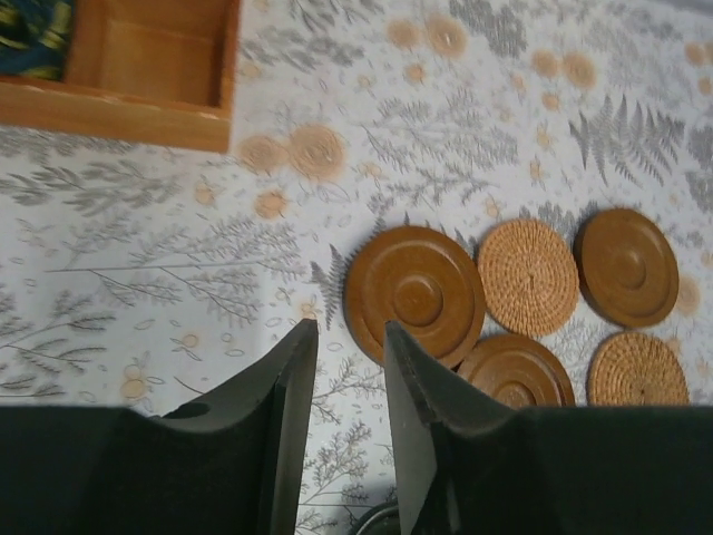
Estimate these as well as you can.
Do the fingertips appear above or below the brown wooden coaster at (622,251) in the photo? In the photo, the fingertips are below the brown wooden coaster at (622,251).
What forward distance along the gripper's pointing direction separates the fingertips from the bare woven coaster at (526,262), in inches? 6.0 in.
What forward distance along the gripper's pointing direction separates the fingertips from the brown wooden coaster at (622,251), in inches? 7.1 in.
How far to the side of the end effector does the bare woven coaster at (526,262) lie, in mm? 141 mm right, more or less.
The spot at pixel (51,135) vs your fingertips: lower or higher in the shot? In the shot, the spot at pixel (51,135) appears higher than the fingertips.
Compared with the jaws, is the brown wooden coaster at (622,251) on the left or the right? Hmm, right.
